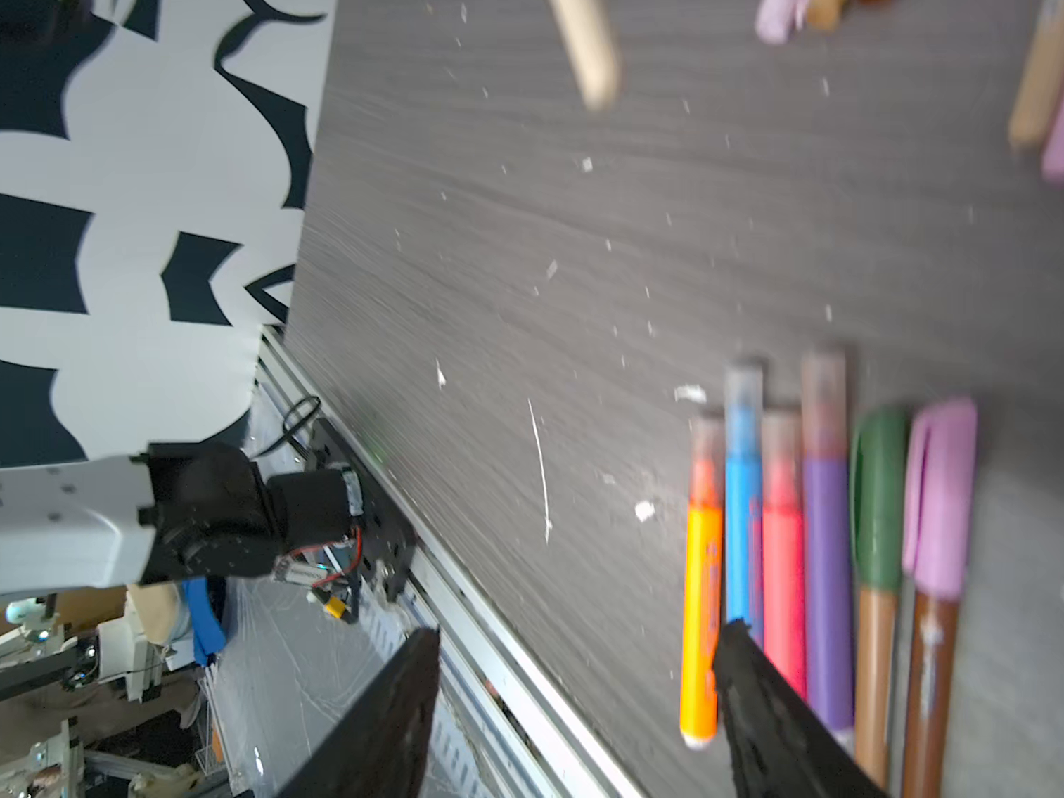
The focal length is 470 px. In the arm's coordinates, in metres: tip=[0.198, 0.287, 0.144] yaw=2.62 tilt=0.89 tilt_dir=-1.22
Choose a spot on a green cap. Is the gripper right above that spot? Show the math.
Green cap: at (879, 494)
Spot straight below the gripper: (789, 532)
Error right in the image ≈ 0.031 m
Error up in the image ≈ 0.017 m
Image right, in the arm's axes = (cos(yaw), sin(yaw)) = (cos(2.62), sin(2.62)) = (-0.867, 0.498)
Image up, in the arm's axes = (-sin(yaw), cos(yaw)) = (-0.498, -0.867)
Move = error right × image right + error up × image up = 0.031 × (-0.867, 0.498) + 0.017 × (-0.498, -0.867) = (-0.035, 0.001) m
Goal = tip + move = (0.198, 0.287) + (-0.035, 0.001) = (0.163, 0.288) m
Distance to move = √((-0.035)² + 0.001²) = 0.035 m
Lined up (within 0.02 m)? 0.035 ≥ 0.02, so no
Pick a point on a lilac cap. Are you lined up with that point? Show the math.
Lilac cap: at (941, 487)
Spot straight below the gripper: (789, 532)
Error right in the image ≈ 0.048 m
Error up in the image ≈ 0.021 m
Image right, in the arm's axes = (cos(yaw), sin(yaw)) = (cos(2.62), sin(2.62)) = (-0.867, 0.498)
Image up, in the arm's axes = (-sin(yaw), cos(yaw)) = (-0.498, -0.867)
Move = error right × image right + error up × image up = 0.048 × (-0.867, 0.498) + 0.021 × (-0.498, -0.867) = (-0.052, 0.006) m
Goal = tip + move = (0.198, 0.287) + (-0.052, 0.006) = (0.146, 0.293) m
Distance to move = √((-0.052)² + 0.006²) = 0.052 m
Lined up (within 0.02 m)? 0.052 ≥ 0.02, so no
